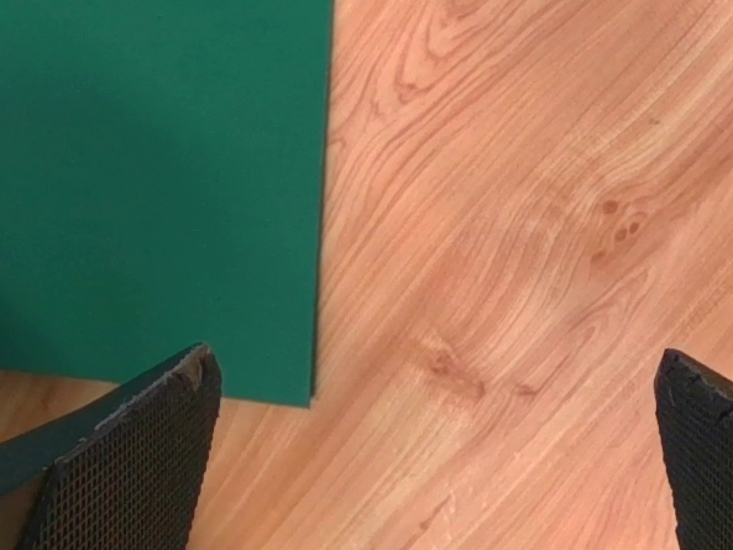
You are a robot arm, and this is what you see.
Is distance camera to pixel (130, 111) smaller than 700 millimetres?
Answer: Yes.
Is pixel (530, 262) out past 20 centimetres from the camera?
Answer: Yes.
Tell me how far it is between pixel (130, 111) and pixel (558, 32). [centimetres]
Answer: Approximately 18.6 centimetres.
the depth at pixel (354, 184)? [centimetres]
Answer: Approximately 33.7 centimetres.
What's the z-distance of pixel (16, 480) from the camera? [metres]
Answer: Approximately 0.088 metres.
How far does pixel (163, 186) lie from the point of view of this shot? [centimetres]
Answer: Approximately 35.8 centimetres.
